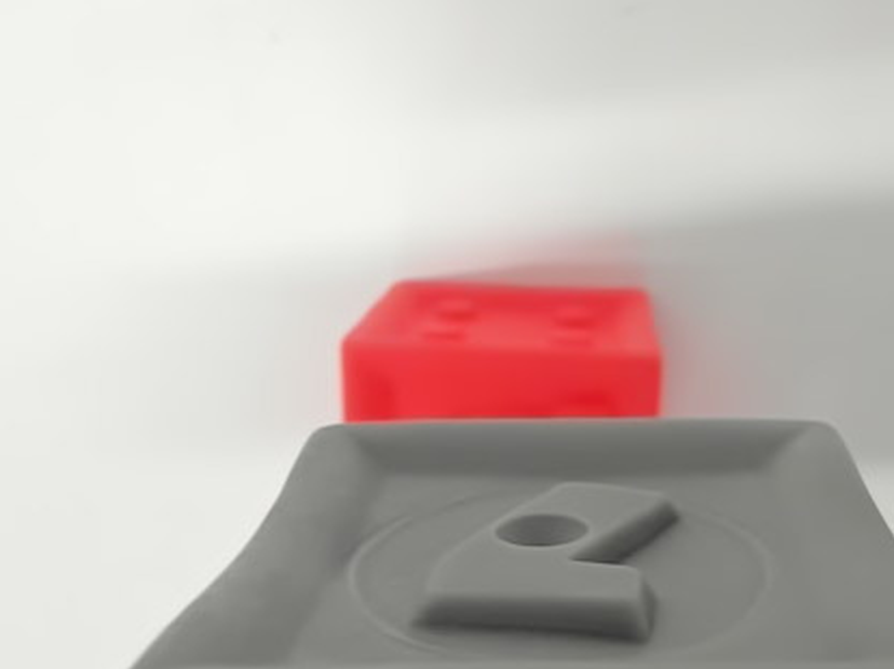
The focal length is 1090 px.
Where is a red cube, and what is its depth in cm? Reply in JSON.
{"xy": [441, 348], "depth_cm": 18.4}
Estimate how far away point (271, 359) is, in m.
0.24
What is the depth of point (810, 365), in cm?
23.6
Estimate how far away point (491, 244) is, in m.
0.23
